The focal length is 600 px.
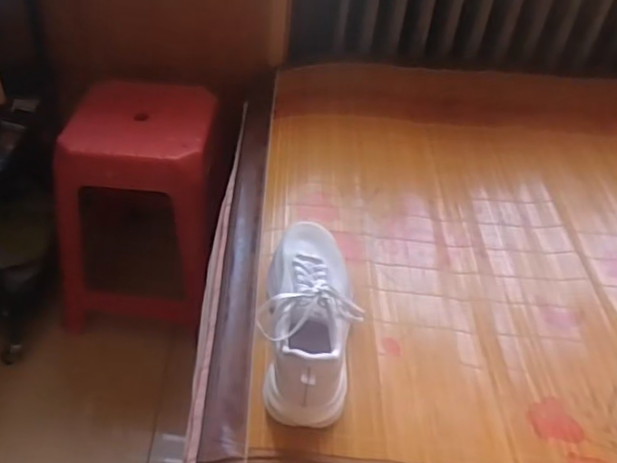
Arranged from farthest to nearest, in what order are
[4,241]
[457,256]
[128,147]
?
[4,241]
[128,147]
[457,256]

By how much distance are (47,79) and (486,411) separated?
1160mm

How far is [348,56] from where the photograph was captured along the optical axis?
1.479 meters

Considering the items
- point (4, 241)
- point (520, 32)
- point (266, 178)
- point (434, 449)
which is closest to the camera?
point (434, 449)

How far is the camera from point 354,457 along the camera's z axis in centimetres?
62.5

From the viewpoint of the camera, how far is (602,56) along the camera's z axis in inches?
60.11

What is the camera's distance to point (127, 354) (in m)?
1.459

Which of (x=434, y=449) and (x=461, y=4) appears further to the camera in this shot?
(x=461, y=4)

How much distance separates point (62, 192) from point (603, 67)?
128.8 cm

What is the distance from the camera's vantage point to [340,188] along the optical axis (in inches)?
37.74

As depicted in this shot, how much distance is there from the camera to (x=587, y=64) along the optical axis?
153.8cm

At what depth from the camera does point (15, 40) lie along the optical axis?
126.9 centimetres

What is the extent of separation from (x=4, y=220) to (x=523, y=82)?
1178 millimetres

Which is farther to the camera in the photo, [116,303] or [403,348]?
[116,303]

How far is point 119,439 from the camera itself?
4.791ft

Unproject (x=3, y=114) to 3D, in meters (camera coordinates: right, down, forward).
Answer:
(-0.735, -0.282, 1.341)

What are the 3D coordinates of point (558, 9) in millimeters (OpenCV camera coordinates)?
(559, -508, 1455)

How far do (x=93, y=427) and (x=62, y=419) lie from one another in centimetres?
8.1

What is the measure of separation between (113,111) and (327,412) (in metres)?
0.828

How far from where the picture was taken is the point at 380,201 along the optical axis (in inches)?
37.39

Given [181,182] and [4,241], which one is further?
[4,241]

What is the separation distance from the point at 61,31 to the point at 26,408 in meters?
0.895

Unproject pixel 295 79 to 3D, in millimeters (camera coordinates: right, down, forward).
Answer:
(-31, -319, 1252)
